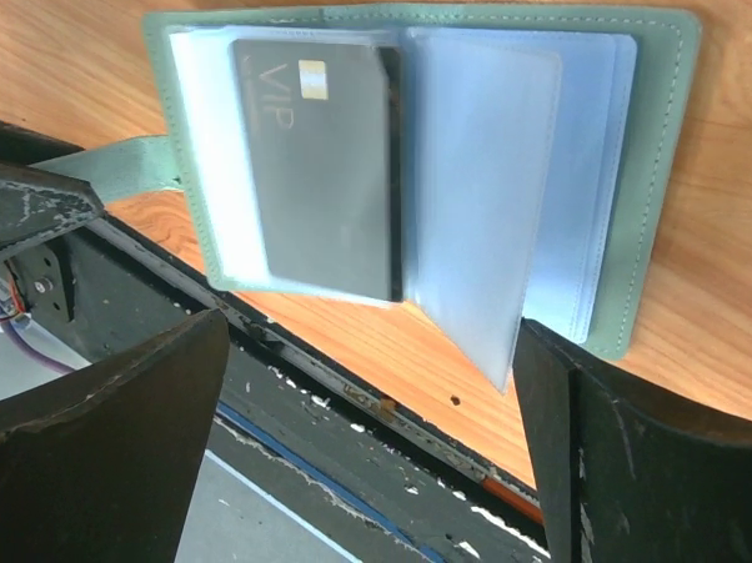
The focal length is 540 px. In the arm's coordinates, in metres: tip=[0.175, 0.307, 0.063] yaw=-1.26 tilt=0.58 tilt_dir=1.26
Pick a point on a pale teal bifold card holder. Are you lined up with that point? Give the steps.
Pale teal bifold card holder: pixel (542, 114)
Going straight down, the gripper lands at: (428, 258)
Error right in the image ≈ 0.032 m
Error up in the image ≈ 0.055 m
Image right, in the arm's axes = (cos(yaw), sin(yaw)) = (cos(-1.26), sin(-1.26)) = (0.306, -0.952)
Image up, in the arm's axes = (-sin(yaw), cos(yaw)) = (0.952, 0.306)
Move = error right × image right + error up × image up = 0.032 × (0.306, -0.952) + 0.055 × (0.952, 0.306) = (0.062, -0.014) m
Goal = tip + move = (0.175, 0.307) + (0.062, -0.014) = (0.237, 0.293) m
Length of the move = √(0.062² + (-0.014)²) = 0.064 m
Lined up (within 0.02 m)? 0.064 ≥ 0.02, so no
